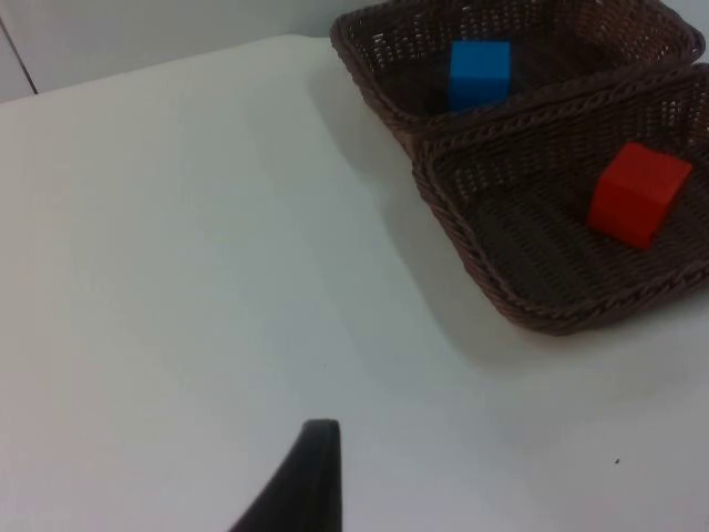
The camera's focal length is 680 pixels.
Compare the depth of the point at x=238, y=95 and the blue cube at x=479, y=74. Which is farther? point at x=238, y=95
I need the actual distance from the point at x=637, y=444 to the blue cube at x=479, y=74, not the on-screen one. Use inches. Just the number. 12.4
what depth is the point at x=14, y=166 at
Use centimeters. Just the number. 63.2
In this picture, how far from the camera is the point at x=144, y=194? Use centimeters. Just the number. 59.8
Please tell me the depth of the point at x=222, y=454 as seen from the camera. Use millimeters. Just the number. 434
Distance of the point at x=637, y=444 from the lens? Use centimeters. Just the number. 42.2
